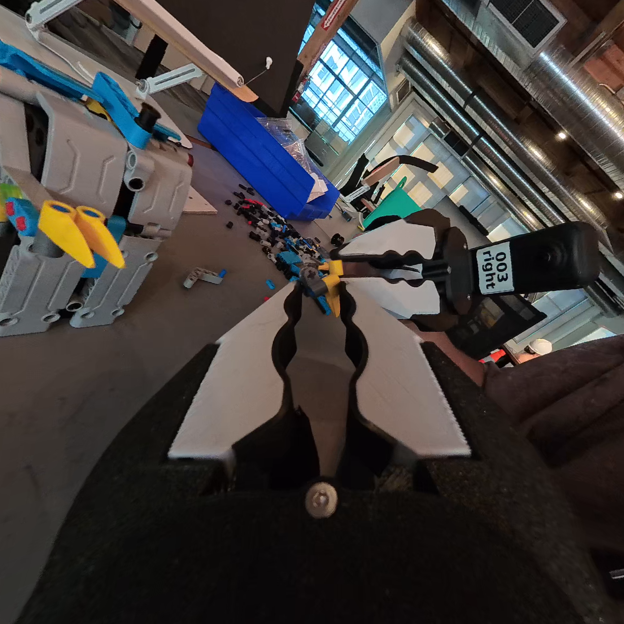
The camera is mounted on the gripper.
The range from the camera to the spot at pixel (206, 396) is 0.077 metres.
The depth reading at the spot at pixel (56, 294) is 0.148 metres.
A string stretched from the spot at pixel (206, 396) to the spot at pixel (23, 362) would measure 0.133 metres.
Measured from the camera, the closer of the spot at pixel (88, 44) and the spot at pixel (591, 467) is the spot at pixel (591, 467).
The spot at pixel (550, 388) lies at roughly 0.353 metres from the camera.
